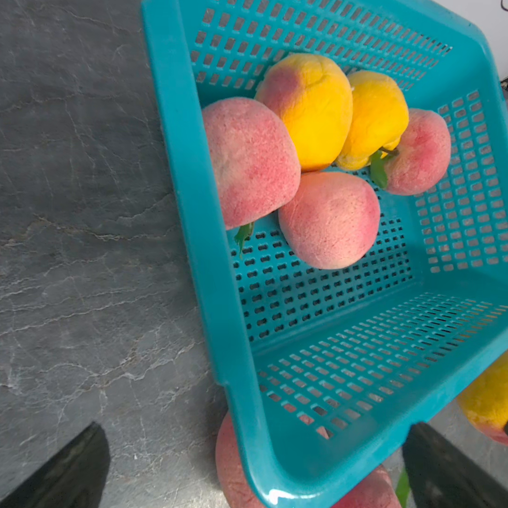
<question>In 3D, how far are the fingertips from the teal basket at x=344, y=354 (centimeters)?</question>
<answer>Around 15.3 cm.</answer>
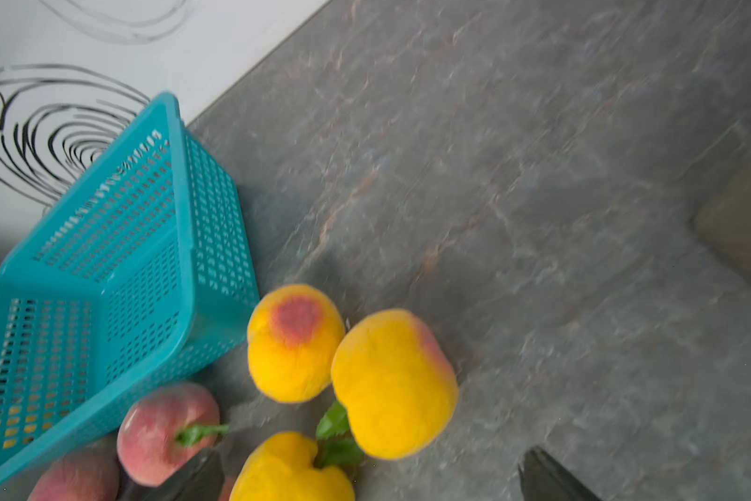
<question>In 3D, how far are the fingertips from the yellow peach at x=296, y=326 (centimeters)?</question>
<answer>Around 12.9 cm.</answer>
